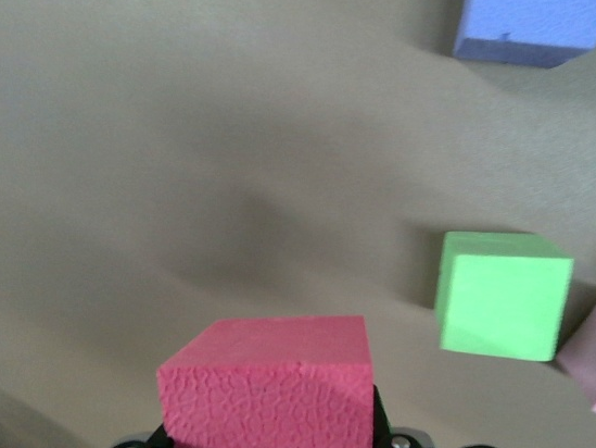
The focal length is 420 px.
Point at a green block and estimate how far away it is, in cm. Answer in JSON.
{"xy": [502, 281], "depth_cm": 22.9}
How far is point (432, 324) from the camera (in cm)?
30.3
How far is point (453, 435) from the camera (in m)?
0.323
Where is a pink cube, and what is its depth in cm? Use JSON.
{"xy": [266, 397], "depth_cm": 11.5}
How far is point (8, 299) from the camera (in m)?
0.377
